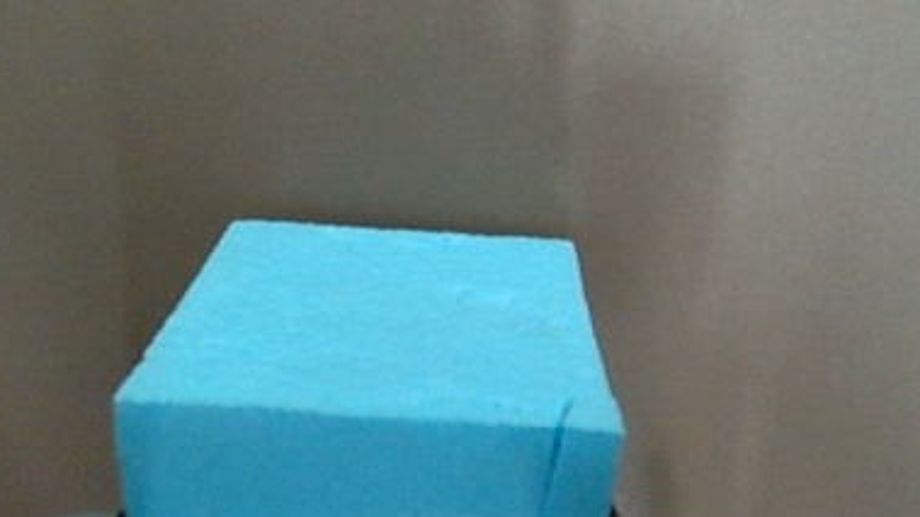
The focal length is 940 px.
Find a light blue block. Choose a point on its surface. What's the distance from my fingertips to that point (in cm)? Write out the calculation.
Where the fingertips would meet: at (385, 501), depth: about 16.4 cm
Light blue block: at (370, 416), depth: about 10.7 cm
Ahead = object depth - fingertip depth = 10.7 - 16.4 = -5.7 cm
Right of the fingertips: about 0.2 cm
Down from the fingertips: about -3.1 cm
Distance = sqrt(ahead^2 + right^2 + down^2) = sqrt((-5.7)^2 + 0.2^2 + (-3.1)^2) = 6.5 cm
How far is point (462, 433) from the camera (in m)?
0.11
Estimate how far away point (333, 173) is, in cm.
16.4
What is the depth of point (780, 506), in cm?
17.6
